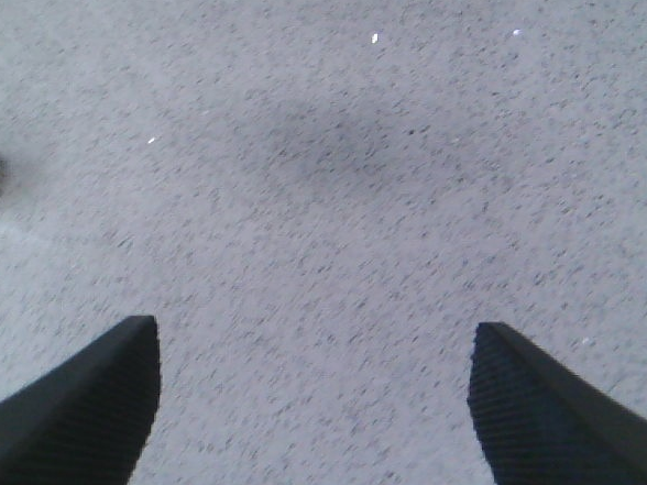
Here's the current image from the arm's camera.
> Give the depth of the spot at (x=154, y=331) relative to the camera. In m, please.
The spot at (x=154, y=331) is at a depth of 0.116 meters.
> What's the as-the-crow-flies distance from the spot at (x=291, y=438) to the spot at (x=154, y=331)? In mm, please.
A string stretched from the spot at (x=291, y=438) to the spot at (x=154, y=331) would measure 243 millimeters.
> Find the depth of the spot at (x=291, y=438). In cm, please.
The distance between the lens and the spot at (x=291, y=438) is 33.7 centimeters.
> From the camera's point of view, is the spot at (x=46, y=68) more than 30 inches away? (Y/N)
N
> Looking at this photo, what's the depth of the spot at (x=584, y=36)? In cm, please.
Looking through the camera, the spot at (x=584, y=36) is about 36.4 centimeters away.
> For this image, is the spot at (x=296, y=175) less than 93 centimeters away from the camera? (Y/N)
Y
